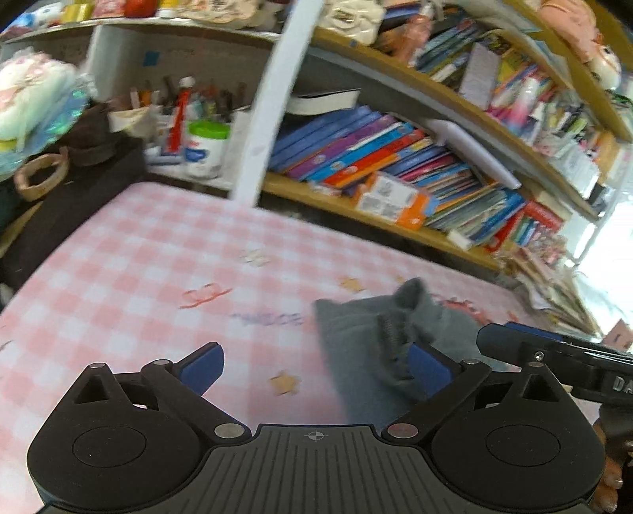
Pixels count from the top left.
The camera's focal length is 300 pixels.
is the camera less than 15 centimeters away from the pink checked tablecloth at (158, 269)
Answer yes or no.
no
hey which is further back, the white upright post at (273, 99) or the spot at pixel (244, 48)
Probably the spot at pixel (244, 48).
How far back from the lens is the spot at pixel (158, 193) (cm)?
About 42.9 centimeters from the camera.
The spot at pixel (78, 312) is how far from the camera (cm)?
21.0 centimeters or so.
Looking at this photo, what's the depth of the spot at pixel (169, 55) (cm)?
The spot at pixel (169, 55) sits about 53.2 centimeters away.
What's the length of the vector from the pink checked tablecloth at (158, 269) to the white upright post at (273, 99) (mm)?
About 302 millimeters apart.
